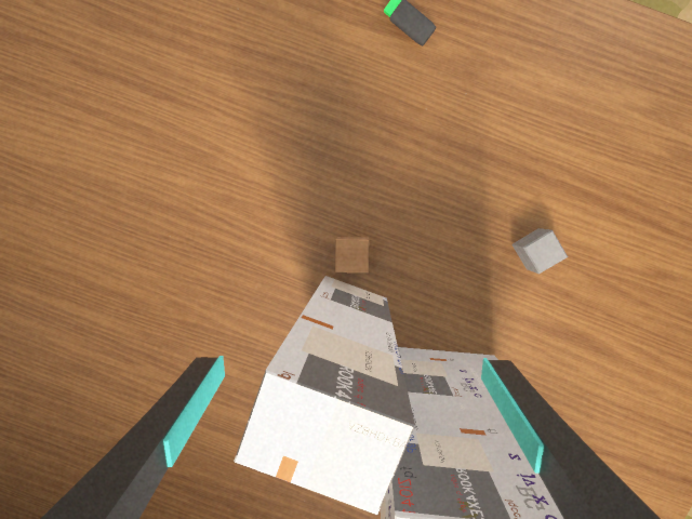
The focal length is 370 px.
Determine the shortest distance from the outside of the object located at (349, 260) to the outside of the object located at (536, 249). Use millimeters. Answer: 141 millimeters
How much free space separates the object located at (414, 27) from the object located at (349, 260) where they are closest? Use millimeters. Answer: 185 millimeters
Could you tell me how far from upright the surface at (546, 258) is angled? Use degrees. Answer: 90°
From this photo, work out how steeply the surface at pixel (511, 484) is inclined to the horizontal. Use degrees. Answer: 90°
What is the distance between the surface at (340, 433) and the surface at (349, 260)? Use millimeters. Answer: 206 millimeters
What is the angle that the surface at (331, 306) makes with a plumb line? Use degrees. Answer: 0°
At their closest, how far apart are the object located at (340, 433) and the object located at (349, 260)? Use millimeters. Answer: 12 millimeters
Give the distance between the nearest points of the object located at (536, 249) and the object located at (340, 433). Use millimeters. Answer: 135 millimeters
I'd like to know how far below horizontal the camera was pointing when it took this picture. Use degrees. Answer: 82°
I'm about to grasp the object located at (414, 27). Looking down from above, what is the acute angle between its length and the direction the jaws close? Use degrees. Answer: 38°
